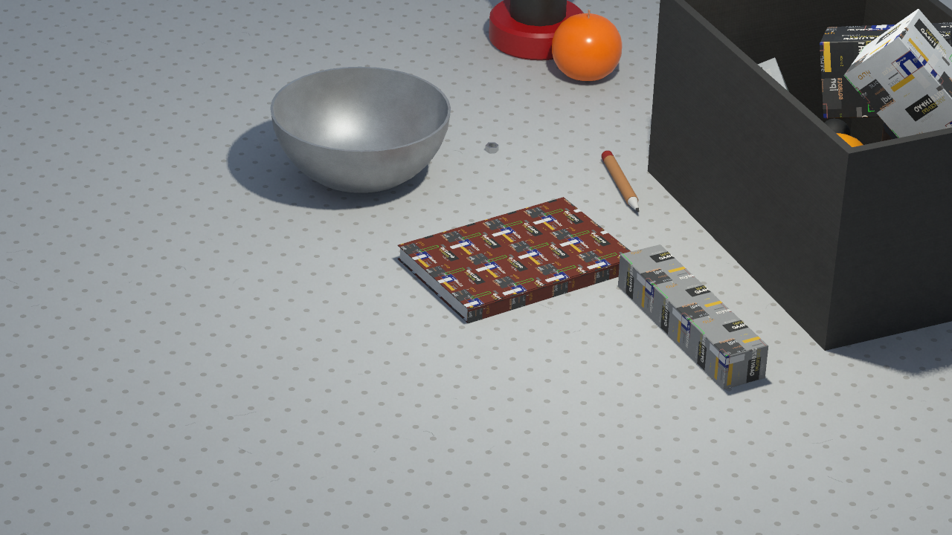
Q1. Let me check the distance from the spot at (734, 118) to the box near (907, 76). [cm] Roughly is fine. Write numbers in words.
A1. twenty centimetres

Q2. please estimate depth for the bowl near (360, 124)
[cm] Roughly is fine. Write numbers in words.
A2. two hundred seventy-five centimetres

Q3. Between the book near (514, 259) and the bowl near (360, 124), how far is it in cm? Roughly is fine. Write numbers in words.
A3. thirty-two centimetres

Q4. What's the depth to the book near (514, 259) in cm? Roughly is fine. Write numbers in words.
A4. two hundred fifty-three centimetres

Q5. The box near (907, 76) — depth in cm? Roughly is fine. Write numbers in words.
A5. two hundred thirty-nine centimetres

Q6. How far off is the spot at (888, 133) from the spot at (222, 150) in cm? Roughly is fine. Write numbers in words.
A6. seventy-three centimetres

Q7. Distance of the spot at (888, 133) from the lens in cm? Roughly is fine. Write numbers in words.
A7. two hundred forty-nine centimetres

